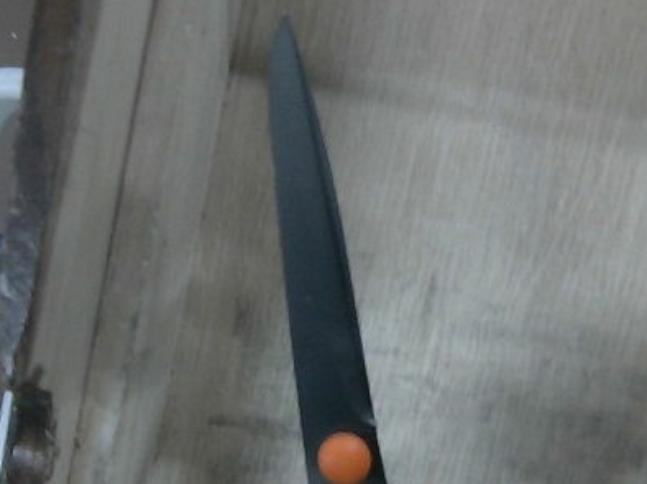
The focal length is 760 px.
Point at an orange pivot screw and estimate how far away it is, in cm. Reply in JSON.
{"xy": [345, 460], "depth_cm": 14.3}
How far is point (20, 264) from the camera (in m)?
0.15
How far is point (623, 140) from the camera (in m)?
0.19
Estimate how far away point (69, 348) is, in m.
0.17
